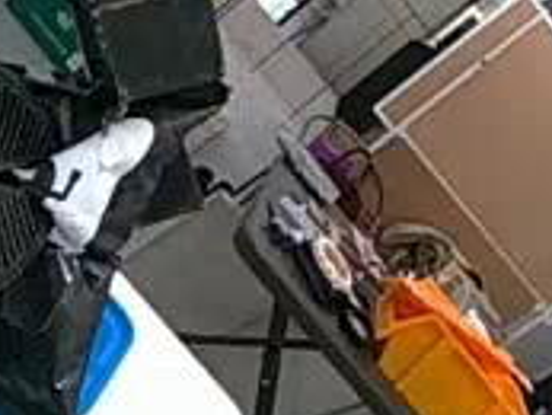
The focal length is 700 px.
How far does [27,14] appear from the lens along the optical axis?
289.2 cm

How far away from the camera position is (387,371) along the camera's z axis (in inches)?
52.80

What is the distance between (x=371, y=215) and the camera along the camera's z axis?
10.507 ft

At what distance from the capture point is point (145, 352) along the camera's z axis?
2.302 ft

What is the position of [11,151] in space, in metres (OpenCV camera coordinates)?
(-0.067, -0.014, 0.175)

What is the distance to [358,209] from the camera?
3.132m

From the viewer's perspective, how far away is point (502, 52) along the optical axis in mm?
3215

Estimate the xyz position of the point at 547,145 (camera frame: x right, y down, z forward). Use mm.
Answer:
(1286, -298, 3270)

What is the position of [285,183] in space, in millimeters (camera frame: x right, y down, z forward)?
(21, -57, 1609)

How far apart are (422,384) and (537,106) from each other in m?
2.291

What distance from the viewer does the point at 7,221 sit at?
0.553ft

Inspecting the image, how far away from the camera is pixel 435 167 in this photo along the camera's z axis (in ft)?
11.061

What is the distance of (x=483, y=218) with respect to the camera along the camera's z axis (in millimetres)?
3387
